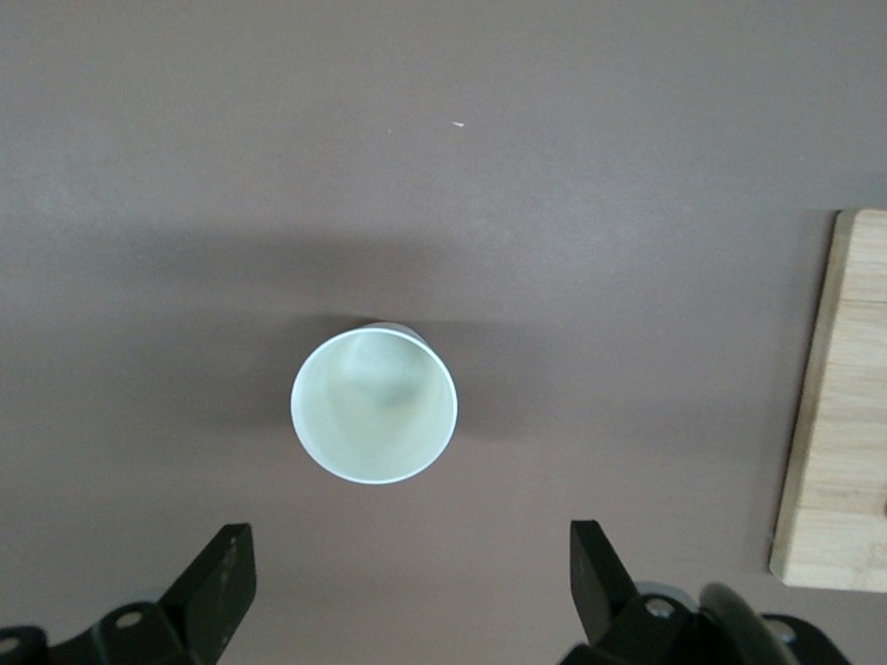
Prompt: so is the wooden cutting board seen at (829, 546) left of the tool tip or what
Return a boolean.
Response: false

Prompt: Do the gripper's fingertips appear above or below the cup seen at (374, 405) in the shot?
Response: In the shot, the gripper's fingertips are below the cup seen at (374, 405).

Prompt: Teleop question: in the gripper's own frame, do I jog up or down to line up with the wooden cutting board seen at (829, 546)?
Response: Move down.

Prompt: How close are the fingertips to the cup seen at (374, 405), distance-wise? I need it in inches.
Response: I'd put it at 6.6 inches.

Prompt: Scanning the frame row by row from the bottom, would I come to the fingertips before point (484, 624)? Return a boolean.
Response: False.

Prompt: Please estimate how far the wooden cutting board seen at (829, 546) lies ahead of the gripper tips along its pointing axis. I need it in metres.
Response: Roughly 0.160 metres ahead of the tips.

